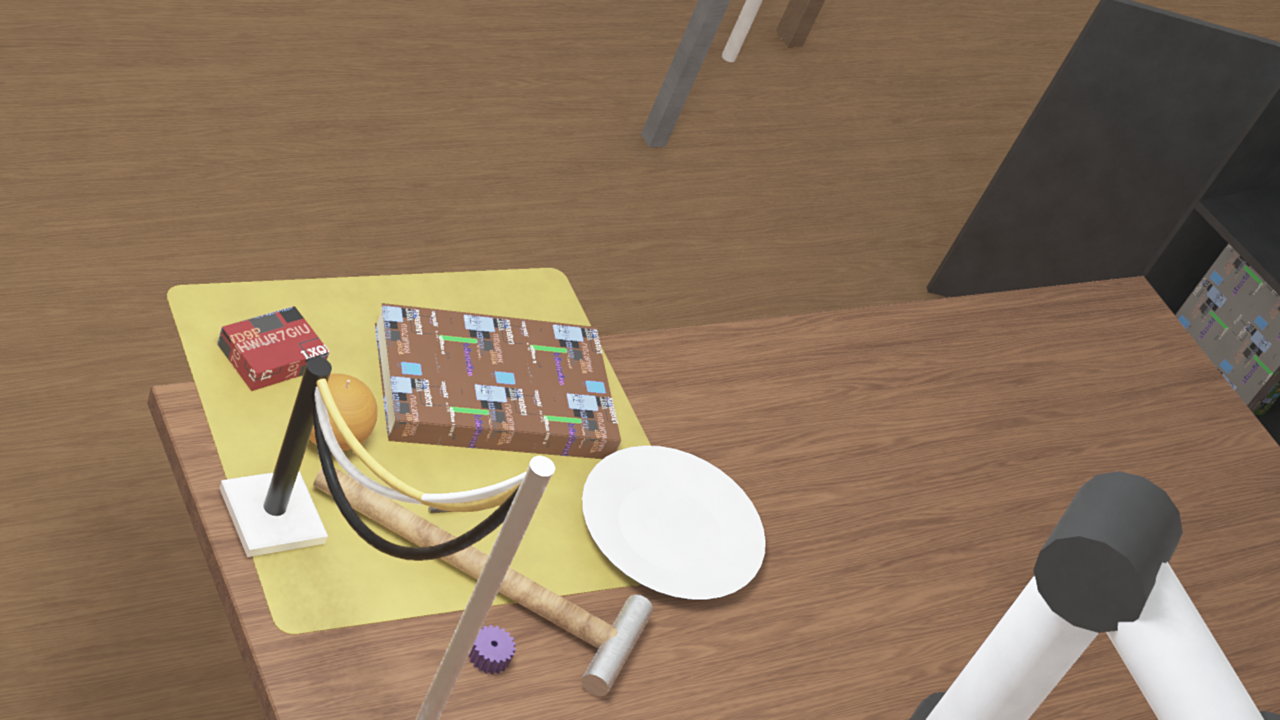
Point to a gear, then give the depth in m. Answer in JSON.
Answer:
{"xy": [492, 650], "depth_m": 1.678}

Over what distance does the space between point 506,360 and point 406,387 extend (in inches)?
4.76

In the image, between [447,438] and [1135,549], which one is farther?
[447,438]

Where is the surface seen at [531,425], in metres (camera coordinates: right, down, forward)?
(-0.108, 0.065, 1.869)

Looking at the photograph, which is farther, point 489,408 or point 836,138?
point 836,138

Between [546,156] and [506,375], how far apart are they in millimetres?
1379

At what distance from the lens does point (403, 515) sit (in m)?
1.742

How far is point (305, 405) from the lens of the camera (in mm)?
1605

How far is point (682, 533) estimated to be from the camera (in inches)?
73.75

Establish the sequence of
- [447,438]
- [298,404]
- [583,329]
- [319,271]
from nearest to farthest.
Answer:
[298,404]
[447,438]
[583,329]
[319,271]

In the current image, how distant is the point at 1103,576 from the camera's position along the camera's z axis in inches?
54.85

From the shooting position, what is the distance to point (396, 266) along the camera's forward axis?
9.581ft

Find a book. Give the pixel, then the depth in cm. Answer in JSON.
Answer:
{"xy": [494, 383], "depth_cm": 189.3}

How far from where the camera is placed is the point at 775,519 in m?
1.938

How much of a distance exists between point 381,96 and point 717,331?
1.277 metres

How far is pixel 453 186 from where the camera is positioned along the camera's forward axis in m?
3.099

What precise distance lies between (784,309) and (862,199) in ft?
1.310

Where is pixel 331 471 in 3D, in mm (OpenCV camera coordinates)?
(-260, 94, 1589)

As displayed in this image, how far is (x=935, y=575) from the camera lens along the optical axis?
77.12 inches
